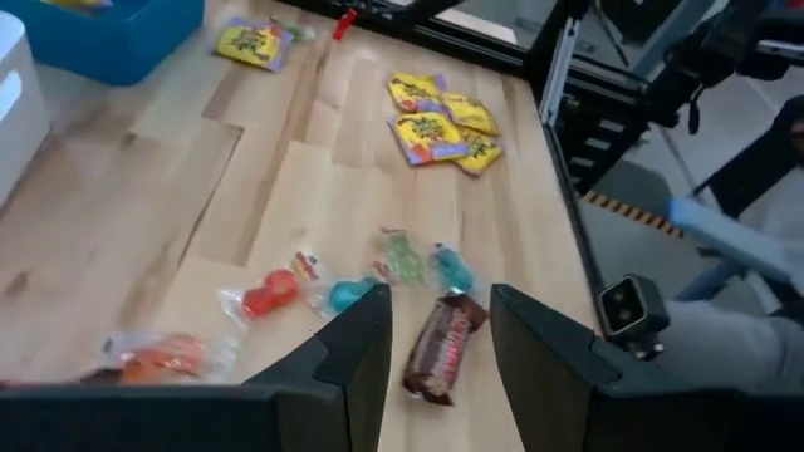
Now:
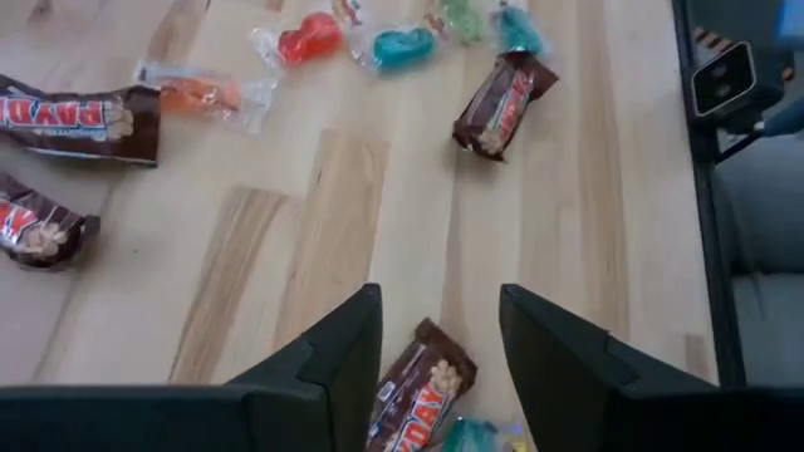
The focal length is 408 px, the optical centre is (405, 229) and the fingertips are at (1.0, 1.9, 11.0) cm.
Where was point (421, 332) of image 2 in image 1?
out of view
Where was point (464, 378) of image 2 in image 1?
out of view
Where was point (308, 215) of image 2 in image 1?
out of view
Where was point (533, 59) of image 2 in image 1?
[467, 298]
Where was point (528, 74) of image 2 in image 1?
[464, 313]
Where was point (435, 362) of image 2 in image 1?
out of view
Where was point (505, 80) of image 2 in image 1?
[445, 323]
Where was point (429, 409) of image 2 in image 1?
out of view
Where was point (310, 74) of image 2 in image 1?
[272, 323]
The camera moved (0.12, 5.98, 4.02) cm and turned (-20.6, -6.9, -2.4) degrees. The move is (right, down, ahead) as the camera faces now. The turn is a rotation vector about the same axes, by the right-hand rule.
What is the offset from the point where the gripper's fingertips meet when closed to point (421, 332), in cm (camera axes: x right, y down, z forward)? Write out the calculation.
In image 1: out of view, so can't triangulate
Depth by eye ≈ 22.0 cm
Right of the camera = (x - centre x) · depth / focal length = (421 - 405) · 22.0 / 408 = 0.9 cm
Down from the camera = (y - centre y) · depth / focal length = (332 - 229) · 22.0 / 408 = 5.6 cm
Offset = (right, down, depth) - fingertips = (0.9, 5.6, 22.0) - (1.0, 1.9, 11.0) = (-0.1, 3.7, 11.0) cm
Would the fingertips close on that exact spot? no
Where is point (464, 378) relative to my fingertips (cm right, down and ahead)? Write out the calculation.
In image 1: out of view, so can't triangulate
Depth by eye ≈ 21.6 cm
Right of the camera = (x - centre x) · depth / focal length = (464 - 405) · 21.6 / 408 = 3.1 cm
Down from the camera = (y - centre y) · depth / focal length = (378 - 229) · 21.6 / 408 = 7.9 cm
Offset = (right, down, depth) - fingertips = (3.1, 7.9, 21.6) - (1.0, 1.9, 11.0) = (2.1, 6.0, 10.6) cm
Would the fingertips close on that exact spot? no
